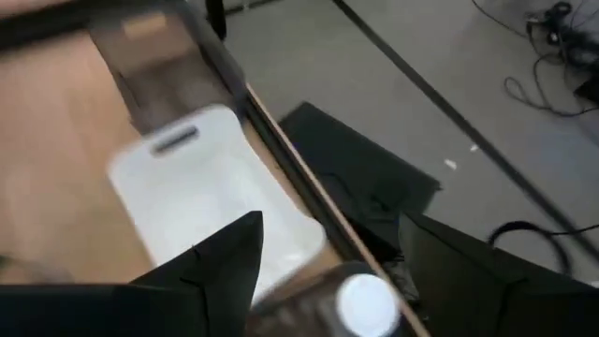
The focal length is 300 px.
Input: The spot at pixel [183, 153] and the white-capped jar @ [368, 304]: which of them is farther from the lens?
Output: The spot at pixel [183, 153]
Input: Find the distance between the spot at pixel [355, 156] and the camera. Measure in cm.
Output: About 84.4 cm
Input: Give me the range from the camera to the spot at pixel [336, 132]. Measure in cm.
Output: About 87.8 cm
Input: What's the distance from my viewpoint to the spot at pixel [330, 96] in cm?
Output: About 159.4 cm
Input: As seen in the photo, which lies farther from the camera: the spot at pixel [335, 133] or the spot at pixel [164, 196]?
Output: The spot at pixel [335, 133]
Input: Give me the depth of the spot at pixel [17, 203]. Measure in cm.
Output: About 34.6 cm
